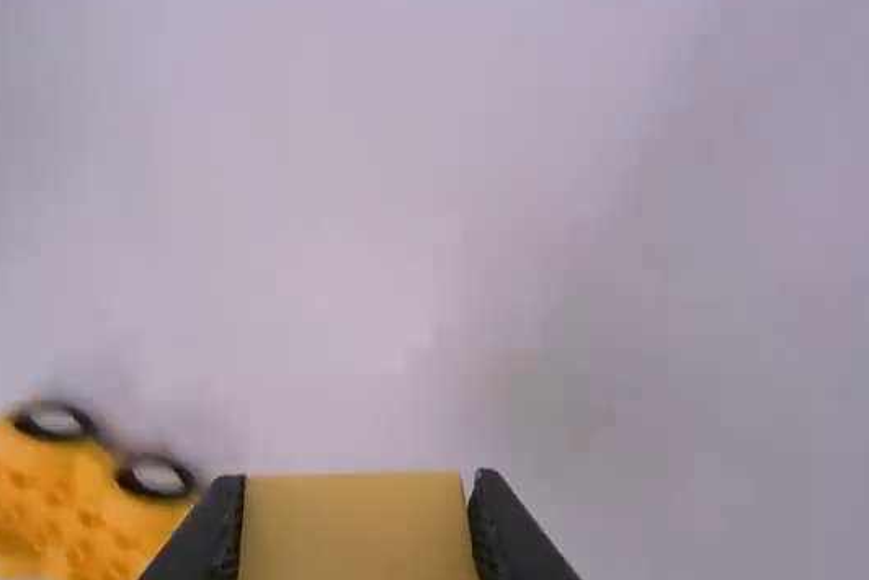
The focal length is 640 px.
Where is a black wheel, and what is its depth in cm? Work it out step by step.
Pixel: (146, 474)
Edges: (115, 477), (193, 477)
Span in the image = 193 − 115 = 78 px
True span ≈ 2.8 cm
Distance = focal length × true span ÷ span in the image = 640 × 2.8 ÷ 78 = 23.0 cm
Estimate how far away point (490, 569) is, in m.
0.076
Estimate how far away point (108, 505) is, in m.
0.215
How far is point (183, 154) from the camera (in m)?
0.237
